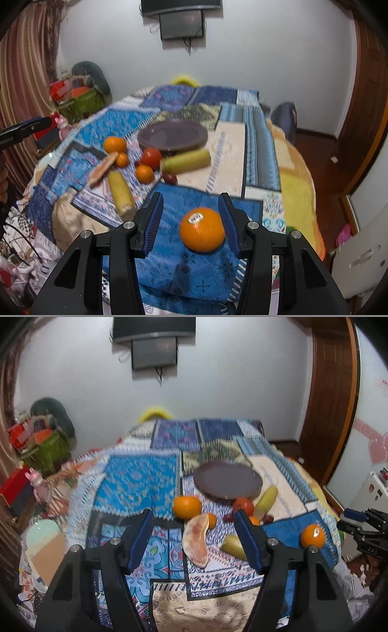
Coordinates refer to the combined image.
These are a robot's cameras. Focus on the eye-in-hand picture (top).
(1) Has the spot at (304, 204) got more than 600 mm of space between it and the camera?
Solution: No.
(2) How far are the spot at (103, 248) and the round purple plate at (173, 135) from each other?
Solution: About 38 cm.
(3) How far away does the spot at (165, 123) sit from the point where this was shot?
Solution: About 47 cm.
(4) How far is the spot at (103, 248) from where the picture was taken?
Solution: About 6 cm.
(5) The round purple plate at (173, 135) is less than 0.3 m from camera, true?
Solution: No.
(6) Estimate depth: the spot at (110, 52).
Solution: About 114 cm.
